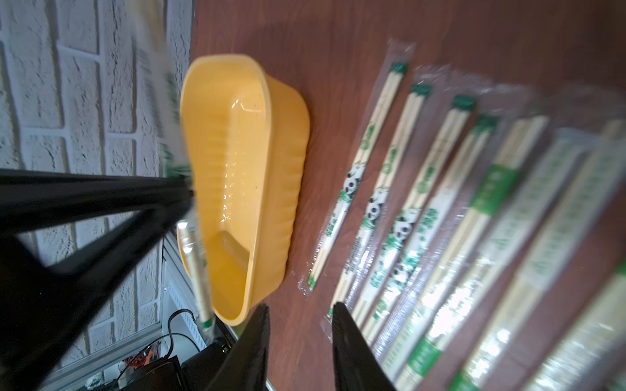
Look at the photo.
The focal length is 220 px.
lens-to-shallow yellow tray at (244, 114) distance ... 0.27 metres
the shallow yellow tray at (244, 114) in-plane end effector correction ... 0.08 metres to the left and 0.05 metres up
